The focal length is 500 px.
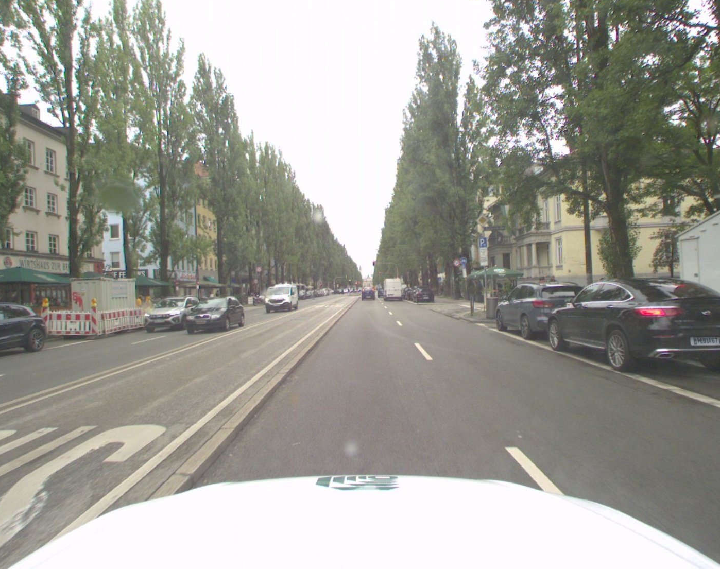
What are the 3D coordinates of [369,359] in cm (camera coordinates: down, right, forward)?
(158, 17, 1071)

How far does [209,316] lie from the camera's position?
1974cm

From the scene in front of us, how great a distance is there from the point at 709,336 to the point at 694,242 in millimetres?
7205

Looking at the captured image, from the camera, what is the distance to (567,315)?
10.9 meters

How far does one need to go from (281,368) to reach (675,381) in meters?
6.32

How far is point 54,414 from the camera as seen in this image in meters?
5.98

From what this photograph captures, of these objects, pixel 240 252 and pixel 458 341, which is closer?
pixel 458 341

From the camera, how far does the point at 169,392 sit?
7.06 meters

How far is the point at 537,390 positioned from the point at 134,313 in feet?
69.4

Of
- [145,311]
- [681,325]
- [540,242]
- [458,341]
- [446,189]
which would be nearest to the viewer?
[681,325]

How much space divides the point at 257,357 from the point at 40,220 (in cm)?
3150

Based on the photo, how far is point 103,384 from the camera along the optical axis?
798cm

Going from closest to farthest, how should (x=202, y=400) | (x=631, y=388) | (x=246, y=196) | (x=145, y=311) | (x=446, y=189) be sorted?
(x=202, y=400) < (x=631, y=388) < (x=145, y=311) < (x=446, y=189) < (x=246, y=196)

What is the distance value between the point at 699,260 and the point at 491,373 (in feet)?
28.3

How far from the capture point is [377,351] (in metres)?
12.0

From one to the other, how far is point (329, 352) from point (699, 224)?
10.3 meters

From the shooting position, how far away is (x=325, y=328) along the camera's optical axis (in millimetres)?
17864

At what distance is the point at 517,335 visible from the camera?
14963mm

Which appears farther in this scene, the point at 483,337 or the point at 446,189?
the point at 446,189

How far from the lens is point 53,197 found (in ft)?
118

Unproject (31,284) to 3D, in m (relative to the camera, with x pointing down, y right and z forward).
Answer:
(0.00, -17.98, 26.90)

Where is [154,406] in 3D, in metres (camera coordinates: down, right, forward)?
(1.51, -2.59, 6.20)

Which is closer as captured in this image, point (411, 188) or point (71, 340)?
point (71, 340)
